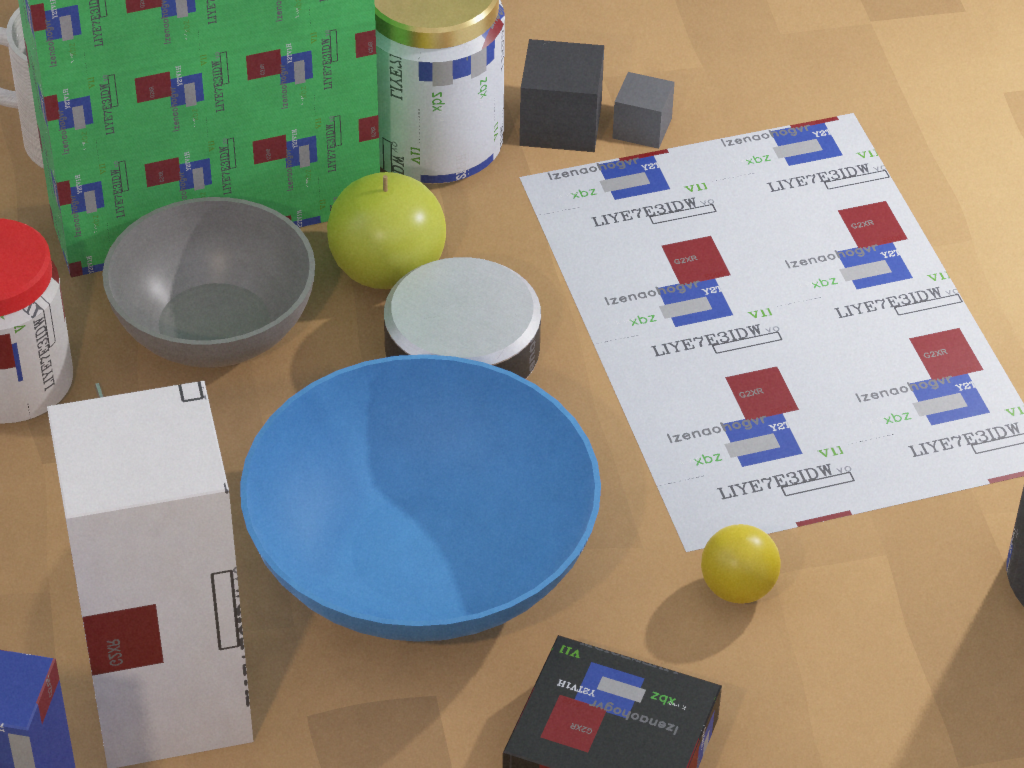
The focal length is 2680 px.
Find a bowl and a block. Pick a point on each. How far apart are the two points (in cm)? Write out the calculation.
Bowl: pixel (209, 280), depth ≈ 149.8 cm
Block: pixel (643, 110), depth ≈ 157.1 cm
Gap in the image plane ≈ 26.7 cm
Depth gap = 157.1 - 149.8 = 7.3 cm
Straight-line distance = sqrt(gap in the image plane^2 + depth gap^2) = sqrt(26.7^2 + 7.3^2) = 27.7 cm
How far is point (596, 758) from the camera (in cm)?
125.1
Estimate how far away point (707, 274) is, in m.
1.515
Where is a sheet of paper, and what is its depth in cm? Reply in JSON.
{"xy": [779, 329], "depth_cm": 148.6}
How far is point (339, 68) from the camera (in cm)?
146.2
